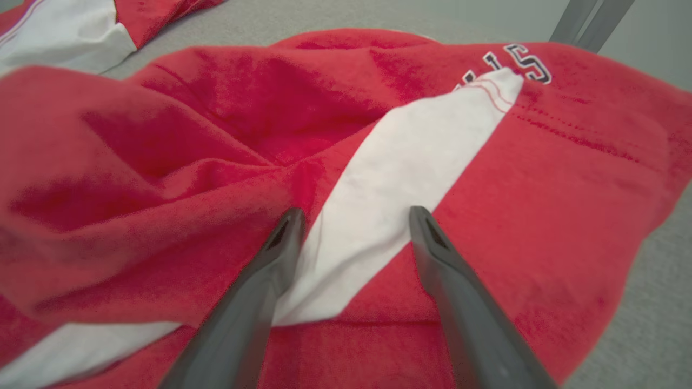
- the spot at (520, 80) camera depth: 15.1 centimetres
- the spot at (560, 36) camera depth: 41.2 centimetres
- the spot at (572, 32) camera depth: 40.0 centimetres
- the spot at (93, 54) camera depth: 22.0 centimetres
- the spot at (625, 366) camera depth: 10.5 centimetres
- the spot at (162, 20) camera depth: 25.8 centimetres
